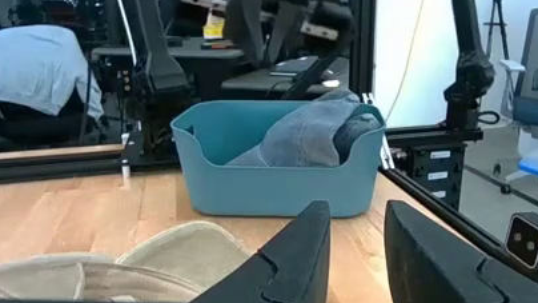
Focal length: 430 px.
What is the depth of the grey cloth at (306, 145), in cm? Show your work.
Physical size ≈ 8.3 cm
Edges: (282, 117), (323, 166)
Apparent size = √((323 − 282)² + (166 − 117)²) = 64 px
Depth = focal length × physical size / apparent size = 430 × 8.3 / 64 = 55.8 cm
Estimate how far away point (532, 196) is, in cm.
280.6
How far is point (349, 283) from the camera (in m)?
0.424
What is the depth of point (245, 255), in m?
0.435
